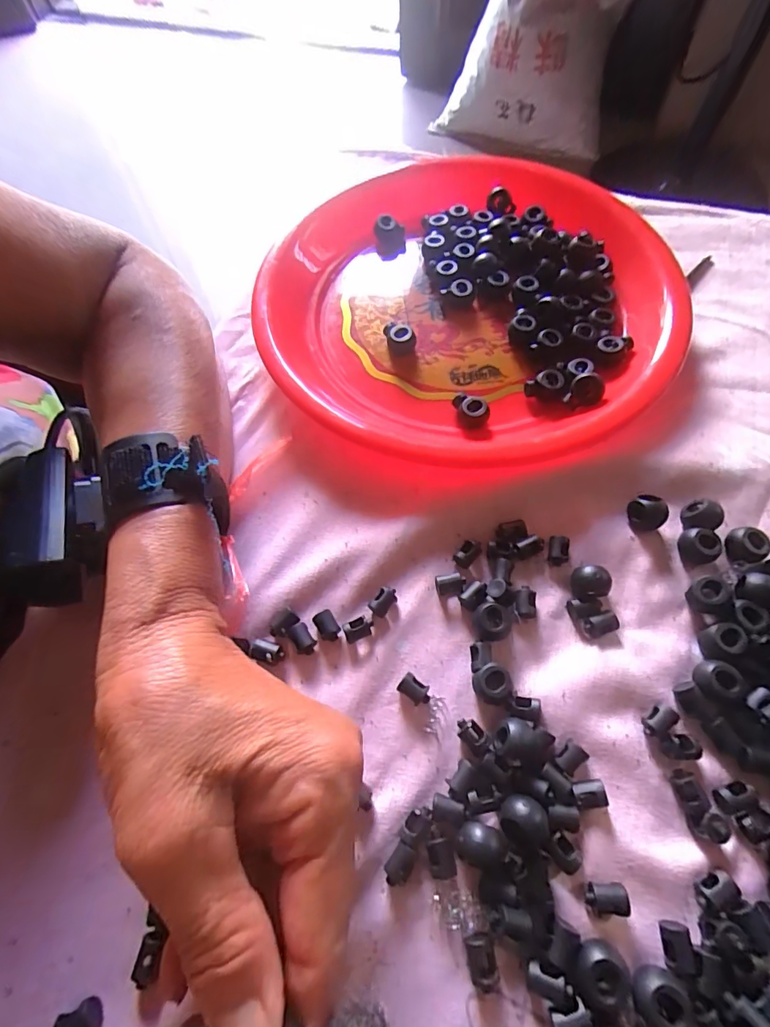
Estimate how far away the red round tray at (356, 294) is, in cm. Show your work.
Edge pixels: (252, 310), (691, 310)
Physical size ≈ 27.9 cm
Apparent size = 691 - 252 = 439 px
Focal length ≈ 450 px
Depth = focal length * physical size / apparent size = 450 * 27.9 / 439 = 28.6 cm
